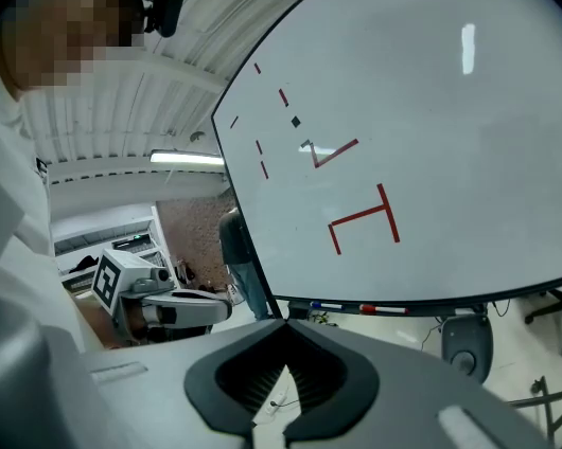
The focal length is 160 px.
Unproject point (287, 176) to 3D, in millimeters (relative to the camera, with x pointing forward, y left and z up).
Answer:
(444, -19, 136)

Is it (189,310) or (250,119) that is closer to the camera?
(189,310)

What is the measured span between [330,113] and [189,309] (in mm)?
438

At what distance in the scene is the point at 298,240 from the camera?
468 millimetres

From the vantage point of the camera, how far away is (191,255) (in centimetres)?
435.8

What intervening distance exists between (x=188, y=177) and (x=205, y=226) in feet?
4.629

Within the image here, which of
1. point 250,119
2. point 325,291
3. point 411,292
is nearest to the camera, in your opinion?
point 411,292

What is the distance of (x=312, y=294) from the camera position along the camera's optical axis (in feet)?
1.546

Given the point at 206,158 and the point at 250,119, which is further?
the point at 206,158

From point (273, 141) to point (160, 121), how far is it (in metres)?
2.118

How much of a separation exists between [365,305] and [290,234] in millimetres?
289

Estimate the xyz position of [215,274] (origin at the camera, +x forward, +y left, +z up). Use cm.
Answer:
(400.6, 176.3, -133.0)

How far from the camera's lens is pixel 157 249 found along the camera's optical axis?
5.812ft

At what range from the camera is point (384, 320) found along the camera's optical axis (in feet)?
3.123

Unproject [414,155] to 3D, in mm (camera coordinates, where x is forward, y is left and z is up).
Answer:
(227, -237, 131)

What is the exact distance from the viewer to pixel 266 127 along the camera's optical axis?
0.459 meters

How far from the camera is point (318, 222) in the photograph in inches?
15.95

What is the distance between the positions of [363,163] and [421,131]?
0.127 meters

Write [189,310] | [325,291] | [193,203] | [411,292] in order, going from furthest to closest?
[193,203], [325,291], [411,292], [189,310]

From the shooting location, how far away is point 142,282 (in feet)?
0.548

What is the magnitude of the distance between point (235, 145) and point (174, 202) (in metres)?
4.859

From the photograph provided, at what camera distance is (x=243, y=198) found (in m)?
0.621

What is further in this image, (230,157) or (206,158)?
(206,158)
